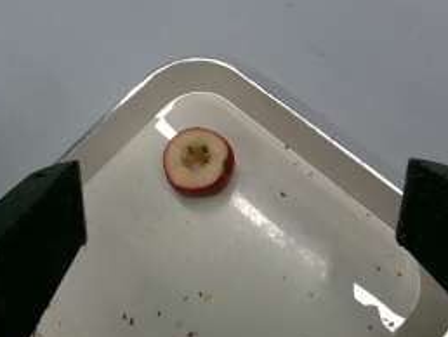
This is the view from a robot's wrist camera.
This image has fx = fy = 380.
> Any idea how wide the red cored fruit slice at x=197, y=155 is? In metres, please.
About 0.028 metres across.
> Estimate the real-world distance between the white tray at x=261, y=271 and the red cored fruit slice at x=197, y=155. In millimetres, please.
53 millimetres
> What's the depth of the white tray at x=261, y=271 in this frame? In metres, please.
It's 0.150 metres away.
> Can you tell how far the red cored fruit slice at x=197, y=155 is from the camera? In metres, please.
Estimated at 0.158 metres.
